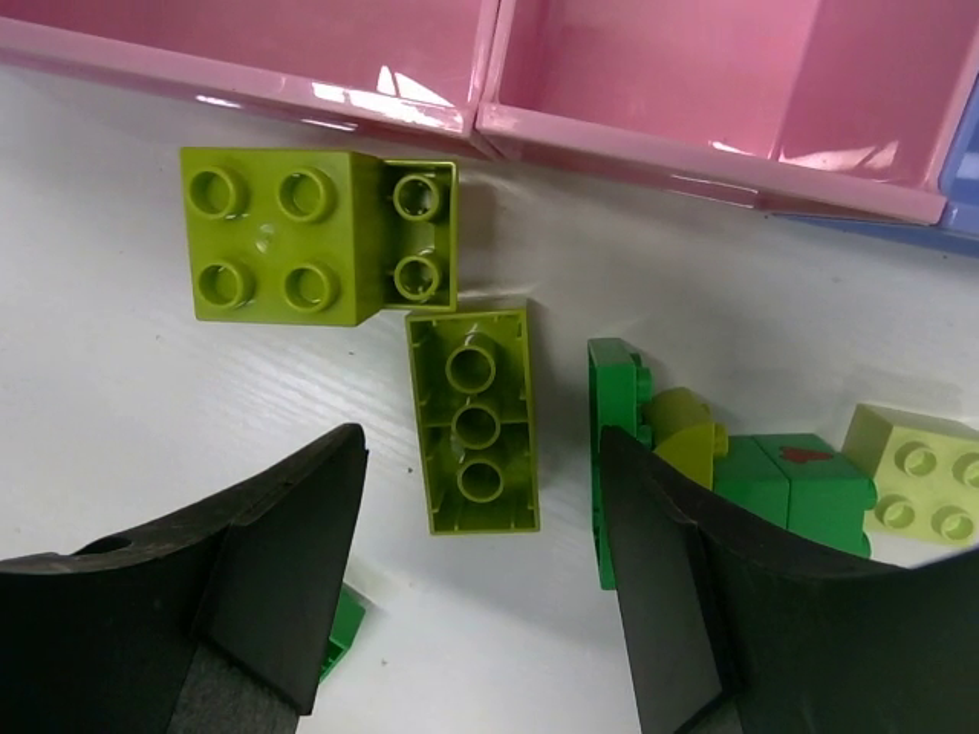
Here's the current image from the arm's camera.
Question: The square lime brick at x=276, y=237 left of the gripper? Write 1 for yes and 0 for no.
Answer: 1

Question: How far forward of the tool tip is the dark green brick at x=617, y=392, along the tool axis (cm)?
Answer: About 0.9 centimetres

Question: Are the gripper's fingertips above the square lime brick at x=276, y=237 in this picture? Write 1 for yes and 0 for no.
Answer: 0

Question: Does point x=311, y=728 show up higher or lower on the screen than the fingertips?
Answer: Lower

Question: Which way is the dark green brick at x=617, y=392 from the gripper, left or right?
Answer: Right

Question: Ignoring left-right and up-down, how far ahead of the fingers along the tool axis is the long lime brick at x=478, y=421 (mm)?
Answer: About 13 millimetres

